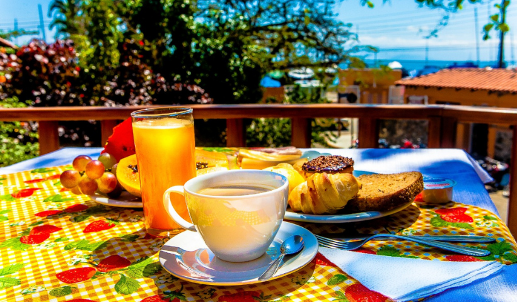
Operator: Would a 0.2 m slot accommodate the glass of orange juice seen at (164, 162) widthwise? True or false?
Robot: true
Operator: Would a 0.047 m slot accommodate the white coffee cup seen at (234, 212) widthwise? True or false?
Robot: false
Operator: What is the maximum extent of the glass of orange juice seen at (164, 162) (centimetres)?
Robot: about 14.3 cm
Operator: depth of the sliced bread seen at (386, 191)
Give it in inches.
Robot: about 28.0 in
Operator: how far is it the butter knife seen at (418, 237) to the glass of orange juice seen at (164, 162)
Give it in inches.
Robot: about 11.1 in
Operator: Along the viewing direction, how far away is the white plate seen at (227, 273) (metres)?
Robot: about 0.559 m
